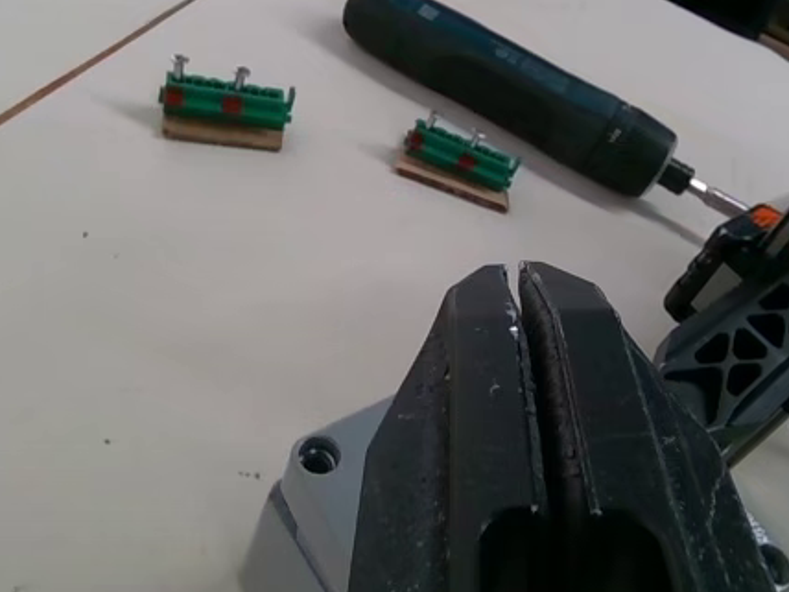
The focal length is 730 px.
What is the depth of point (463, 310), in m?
0.08
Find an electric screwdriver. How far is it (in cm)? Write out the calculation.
Position in the image: (601, 137)
Opposite edges: (527, 140), (564, 70)
Size in pixels = sqrt((564 - 527)^2 + (140 - 70)^2) = 79 px
Actual size: about 3.7 cm
Distance = focal length * actual size / size in pixels = 730 * 3.7 / 79 = 34.2 cm
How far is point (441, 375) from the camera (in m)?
0.07
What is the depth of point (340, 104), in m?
0.32
